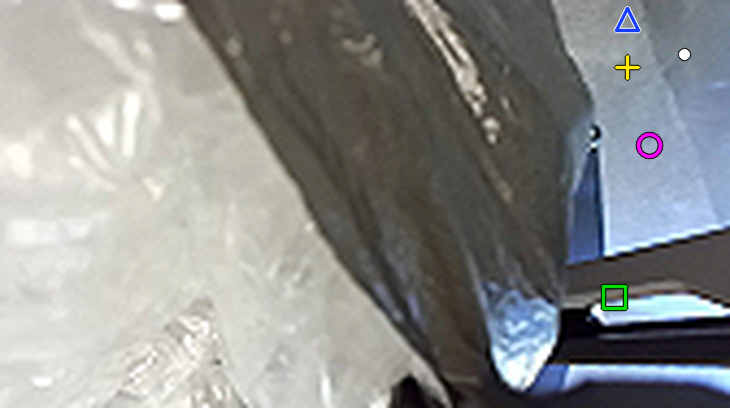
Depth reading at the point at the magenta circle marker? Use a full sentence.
The distance between the lens and the point at the magenta circle marker is 123.1 cm.
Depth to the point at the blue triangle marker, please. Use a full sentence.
Along the camera's viewing axis, the point at the blue triangle marker is 113.4 cm out.
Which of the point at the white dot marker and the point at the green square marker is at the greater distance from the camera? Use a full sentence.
In terms of distance to the camera, between the point at the white dot marker and the point at the green square marker the larger belongs to the point at the white dot marker.
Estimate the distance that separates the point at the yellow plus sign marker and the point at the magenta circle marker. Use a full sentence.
Measured in 3D, the distance from the point at the yellow plus sign marker to the point at the magenta circle marker is 26.1 cm.
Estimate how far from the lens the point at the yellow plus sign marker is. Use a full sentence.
The range from the camera to the point at the yellow plus sign marker is 115.1 cm.
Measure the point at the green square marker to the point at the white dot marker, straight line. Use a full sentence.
distance from the point at the green square marker to the point at the white dot marker is roughly 143.9 cm
